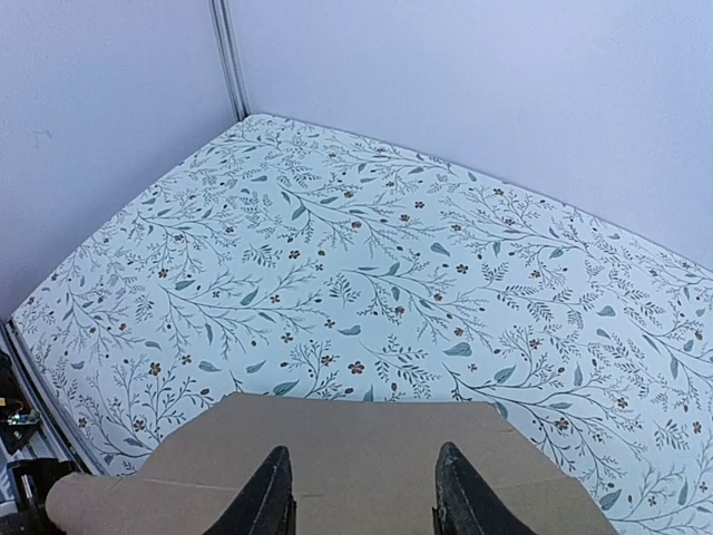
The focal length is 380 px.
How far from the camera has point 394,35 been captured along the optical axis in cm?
55.1

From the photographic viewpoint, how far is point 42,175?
504 millimetres

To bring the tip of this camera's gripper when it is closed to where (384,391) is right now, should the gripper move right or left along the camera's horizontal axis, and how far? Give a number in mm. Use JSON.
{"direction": "right", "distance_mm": 28}

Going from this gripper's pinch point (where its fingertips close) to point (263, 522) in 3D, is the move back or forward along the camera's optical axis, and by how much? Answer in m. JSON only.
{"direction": "back", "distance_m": 0.033}

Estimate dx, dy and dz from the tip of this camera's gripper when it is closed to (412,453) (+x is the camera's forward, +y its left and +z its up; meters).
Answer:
(0.187, -0.043, -0.099)

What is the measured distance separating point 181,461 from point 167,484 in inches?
1.27

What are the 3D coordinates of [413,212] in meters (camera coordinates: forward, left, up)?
(0.585, -0.087, 0.083)

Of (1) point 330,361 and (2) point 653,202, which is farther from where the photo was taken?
(2) point 653,202

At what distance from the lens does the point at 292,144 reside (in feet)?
2.43

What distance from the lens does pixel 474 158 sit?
2.107ft

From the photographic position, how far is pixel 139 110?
0.64 metres

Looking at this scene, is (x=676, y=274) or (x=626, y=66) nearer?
(x=626, y=66)

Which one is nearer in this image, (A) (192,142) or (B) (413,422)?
(B) (413,422)

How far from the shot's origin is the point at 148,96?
2.101 ft

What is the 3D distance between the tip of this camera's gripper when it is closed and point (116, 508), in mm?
189

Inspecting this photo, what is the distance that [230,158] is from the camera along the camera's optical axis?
723 mm

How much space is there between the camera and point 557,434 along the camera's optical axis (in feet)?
1.14

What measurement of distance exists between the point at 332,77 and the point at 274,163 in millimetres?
205

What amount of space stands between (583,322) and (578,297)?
0.137 ft

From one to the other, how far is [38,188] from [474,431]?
76.1cm

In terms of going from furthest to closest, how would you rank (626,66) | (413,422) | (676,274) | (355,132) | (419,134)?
(355,132) > (419,134) > (676,274) > (626,66) > (413,422)

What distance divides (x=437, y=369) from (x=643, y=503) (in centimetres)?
29.7

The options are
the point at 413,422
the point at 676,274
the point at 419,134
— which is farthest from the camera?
the point at 419,134

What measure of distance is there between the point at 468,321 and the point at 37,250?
0.75 m

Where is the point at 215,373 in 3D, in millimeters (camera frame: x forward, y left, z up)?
(418, 169, -129)

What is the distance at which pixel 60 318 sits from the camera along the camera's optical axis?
477 mm

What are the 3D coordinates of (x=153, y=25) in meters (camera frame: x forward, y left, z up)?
(0.570, 0.404, 0.473)
